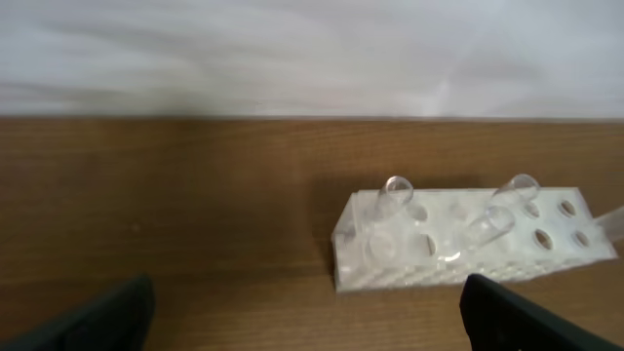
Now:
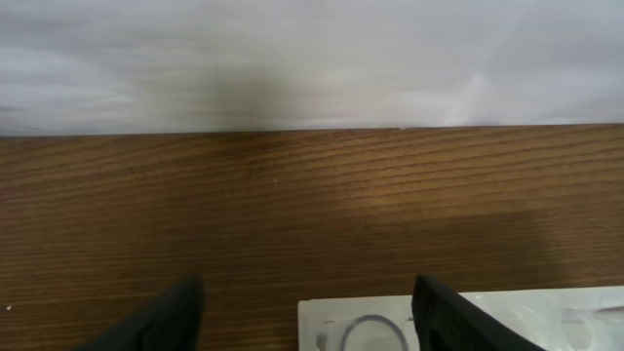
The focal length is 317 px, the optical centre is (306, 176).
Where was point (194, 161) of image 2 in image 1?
[250, 135]
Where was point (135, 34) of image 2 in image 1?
[231, 46]
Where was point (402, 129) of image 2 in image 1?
[394, 117]
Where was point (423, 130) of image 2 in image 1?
[409, 118]
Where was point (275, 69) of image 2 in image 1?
[315, 72]
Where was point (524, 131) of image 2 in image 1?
[476, 121]
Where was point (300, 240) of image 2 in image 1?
[329, 188]
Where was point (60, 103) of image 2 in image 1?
[158, 90]
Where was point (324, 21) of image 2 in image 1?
[352, 43]
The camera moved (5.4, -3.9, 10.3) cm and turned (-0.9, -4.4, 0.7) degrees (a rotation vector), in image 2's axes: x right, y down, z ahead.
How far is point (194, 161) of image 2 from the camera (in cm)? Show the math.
Match in image 1: (250, 135)
Lens distortion: small
Corrected for the turn = (250, 135) rotated by (0.9, 4.4, -0.7) degrees = (274, 131)
Parallax in x = 274 - 194 = 80 px
Pixels from centre = 274 - 306 = -32 px
Depth = (focal length · move right - pixels from centre · move ahead) / parallax = (317 · 5.4 - (-32) · 10.3) / 80 = (1711.8 - (-329.6)) / 80 = 2041.4 / 80 = 25.5 cm
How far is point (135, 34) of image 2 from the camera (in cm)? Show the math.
Match in image 1: (231, 46)
Lens distortion: small
Corrected for the turn = (231, 46) rotated by (0.9, 4.4, -0.7) degrees = (254, 43)
Parallax in x = 254 - 135 = 119 px
Pixels from centre = 254 - 306 = -52 px
Depth = (focal length · move right - pixels from centre · move ahead) / parallax = (317 · 5.4 - (-52) · 10.3) / 119 = (1711.8 - (-535.6)) / 119 = 2247.4 / 119 = 18.9 cm
